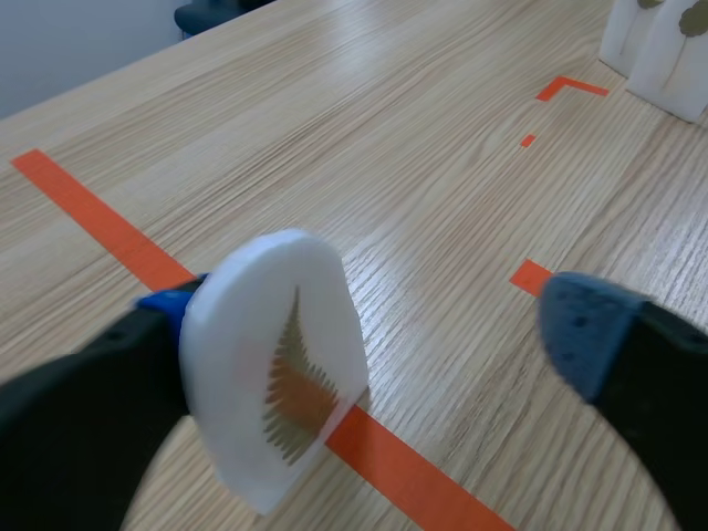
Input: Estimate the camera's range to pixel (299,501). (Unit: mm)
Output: 154 millimeters
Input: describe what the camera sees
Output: A gripper with blue-tipped black fingers is over a light wood-grain table marked with orange tape, with a white fern-print item at the left finger and more white items at the top right.
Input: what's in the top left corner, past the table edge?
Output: a plain greyish wall
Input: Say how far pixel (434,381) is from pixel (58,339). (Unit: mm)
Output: 174 millimeters
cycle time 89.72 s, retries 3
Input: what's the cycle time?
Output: 89.72 s
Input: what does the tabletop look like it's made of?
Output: It looks like light wood or a wood-grain laminate.
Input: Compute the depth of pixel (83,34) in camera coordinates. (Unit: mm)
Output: 1054 millimeters
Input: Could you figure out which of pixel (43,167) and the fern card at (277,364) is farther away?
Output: pixel (43,167)
